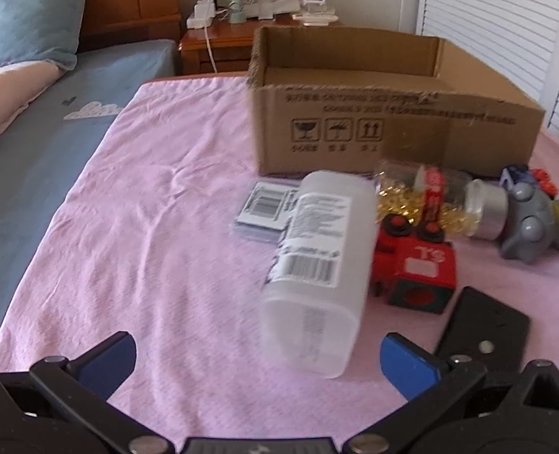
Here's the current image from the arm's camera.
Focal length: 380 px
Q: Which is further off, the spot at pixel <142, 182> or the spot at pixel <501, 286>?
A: the spot at pixel <142, 182>
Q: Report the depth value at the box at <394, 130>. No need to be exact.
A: 26 centimetres
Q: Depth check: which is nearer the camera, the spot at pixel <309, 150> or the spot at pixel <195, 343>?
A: the spot at pixel <195, 343>
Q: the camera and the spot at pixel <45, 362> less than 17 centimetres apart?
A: yes
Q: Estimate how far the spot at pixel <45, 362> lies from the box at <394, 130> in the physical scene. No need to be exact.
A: 26 centimetres
